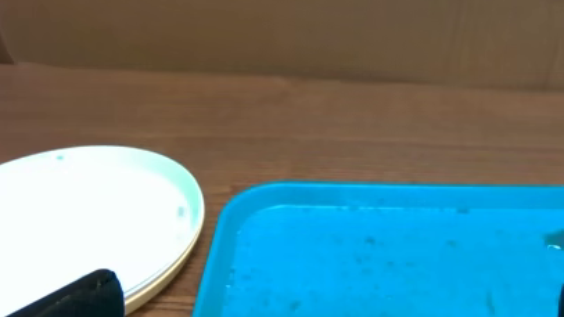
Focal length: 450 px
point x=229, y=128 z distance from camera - 50 centimetres
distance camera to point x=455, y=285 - 30 centimetres
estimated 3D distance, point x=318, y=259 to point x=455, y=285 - 10 centimetres
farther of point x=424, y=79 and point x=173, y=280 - point x=424, y=79
